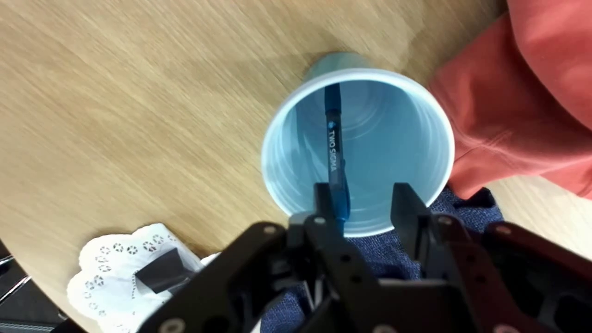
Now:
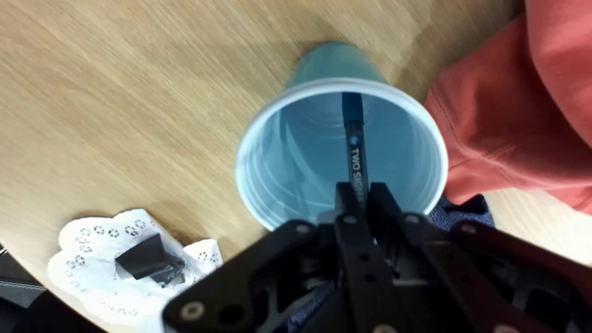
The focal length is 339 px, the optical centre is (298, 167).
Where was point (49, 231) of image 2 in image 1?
[70, 251]
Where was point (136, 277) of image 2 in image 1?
[155, 291]
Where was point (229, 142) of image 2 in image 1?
[243, 150]
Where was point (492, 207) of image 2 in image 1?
[498, 200]
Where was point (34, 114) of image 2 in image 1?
[60, 134]
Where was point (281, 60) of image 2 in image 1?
[289, 69]
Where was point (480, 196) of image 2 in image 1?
[486, 190]
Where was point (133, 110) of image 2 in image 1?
[153, 125]
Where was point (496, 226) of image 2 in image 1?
[505, 221]
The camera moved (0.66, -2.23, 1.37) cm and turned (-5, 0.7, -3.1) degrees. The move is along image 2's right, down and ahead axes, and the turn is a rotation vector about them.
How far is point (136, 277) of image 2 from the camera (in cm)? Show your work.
Same point in image 1: (155, 291)
Lens distortion: small
Without the rotation = (155, 291) rotated by (5, -0.7, 3.1) degrees = (148, 251)
Parallax in y = 251 − 277 = -26 px
Pixels from centre = 251 − 167 = 84 px
Depth = (focal length × move down − pixels from centre × move ahead) / parallax = (339 × (-2.23) − 84 × 1.37) / (-26) = (-755.97 − 115.08) / (-26) = -871.05 / (-26) = 33.5 cm
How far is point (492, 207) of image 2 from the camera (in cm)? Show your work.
Same point in image 1: (498, 200)
Lens distortion: small
Without the rotation = (498, 200) rotated by (5, -0.7, 3.1) degrees = (490, 181)
Parallax in y = 181 − 207 = -26 px
Pixels from centre = 181 − 167 = 14 px
Depth = (focal length × move down − pixels from centre × move ahead) / parallax = (339 × (-2.23) − 14 × 1.37) / (-26) = (-755.97 − 19.18) / (-26) = -775.15 / (-26) = 29.8 cm
